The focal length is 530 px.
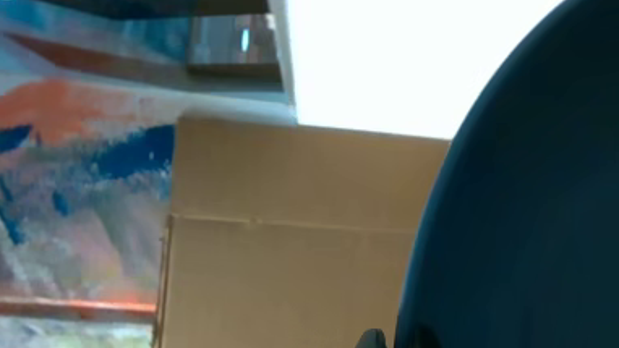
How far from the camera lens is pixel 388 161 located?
1.185 metres

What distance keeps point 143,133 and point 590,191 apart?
115.3cm

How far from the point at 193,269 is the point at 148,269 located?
0.299 ft

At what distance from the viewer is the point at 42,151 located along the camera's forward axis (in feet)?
3.850

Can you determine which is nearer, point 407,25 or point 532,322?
point 532,322

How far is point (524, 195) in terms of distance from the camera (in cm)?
11.1

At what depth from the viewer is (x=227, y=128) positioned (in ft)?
3.925

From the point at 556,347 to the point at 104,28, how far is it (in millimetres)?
1227

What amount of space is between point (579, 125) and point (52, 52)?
1242 millimetres

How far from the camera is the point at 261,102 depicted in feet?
3.813

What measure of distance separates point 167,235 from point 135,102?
29.1 centimetres

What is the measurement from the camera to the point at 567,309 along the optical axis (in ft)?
0.375

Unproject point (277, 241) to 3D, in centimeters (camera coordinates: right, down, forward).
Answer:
(-6.5, 14.9, 117.3)

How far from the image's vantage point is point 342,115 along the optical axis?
3.499 feet

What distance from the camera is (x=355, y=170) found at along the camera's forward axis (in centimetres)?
118.5

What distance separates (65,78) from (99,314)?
0.497 m

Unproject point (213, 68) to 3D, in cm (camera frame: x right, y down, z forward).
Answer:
(-19.8, -22.2, 115.3)

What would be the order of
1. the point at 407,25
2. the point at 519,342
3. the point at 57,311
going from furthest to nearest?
the point at 57,311 > the point at 407,25 > the point at 519,342

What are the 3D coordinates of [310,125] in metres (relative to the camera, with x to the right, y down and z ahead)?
(0.006, -0.109, 1.193)

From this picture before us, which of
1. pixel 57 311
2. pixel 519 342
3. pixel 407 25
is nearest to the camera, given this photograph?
pixel 519 342

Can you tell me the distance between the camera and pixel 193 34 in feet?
3.763

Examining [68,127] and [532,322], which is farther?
[68,127]
